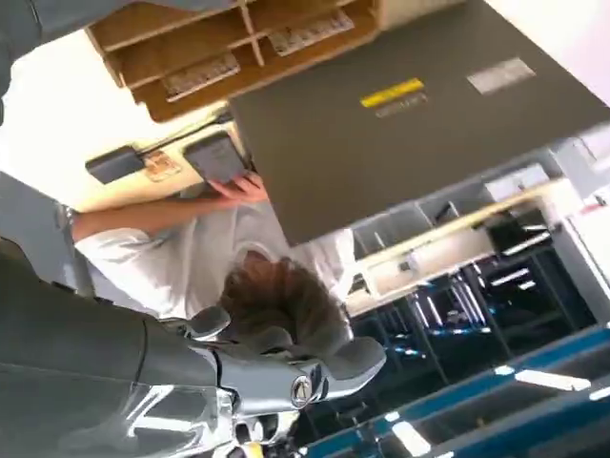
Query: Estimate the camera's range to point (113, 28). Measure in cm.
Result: 27.0 cm
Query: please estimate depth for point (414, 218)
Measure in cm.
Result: 266.4 cm
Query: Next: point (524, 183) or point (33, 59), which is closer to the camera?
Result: point (33, 59)
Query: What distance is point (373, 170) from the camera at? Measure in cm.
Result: 44.4 cm
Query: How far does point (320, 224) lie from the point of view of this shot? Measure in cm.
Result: 41.6 cm
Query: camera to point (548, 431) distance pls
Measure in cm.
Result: 352.6 cm
